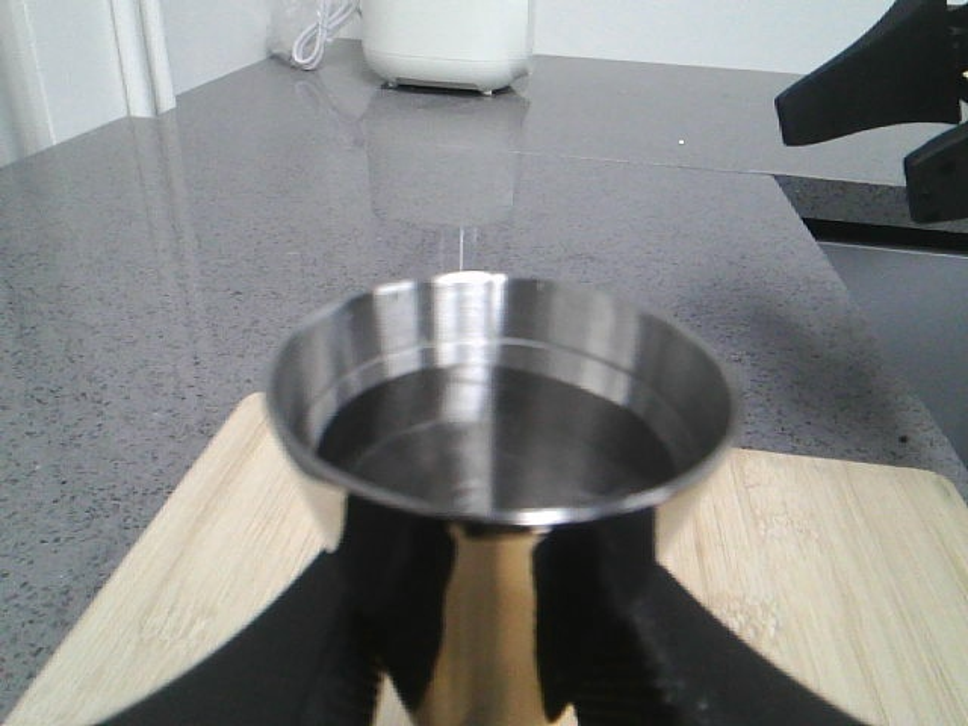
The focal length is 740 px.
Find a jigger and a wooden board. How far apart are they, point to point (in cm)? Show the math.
Jigger: at (505, 424), depth ≈ 10.1 cm
Wooden board: at (828, 560), depth ≈ 24.7 cm
Offset in the image plane ≈ 12.6 cm
Depth offset = 24.7 - 10.1 = 14.6 cm
Distance = sqrt(offset in the image plane^2 + depth offset^2) = sqrt(12.6^2 + 14.6^2) = 19.3 cm
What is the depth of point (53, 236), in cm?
47.5
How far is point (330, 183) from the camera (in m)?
0.599
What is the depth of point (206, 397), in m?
0.334
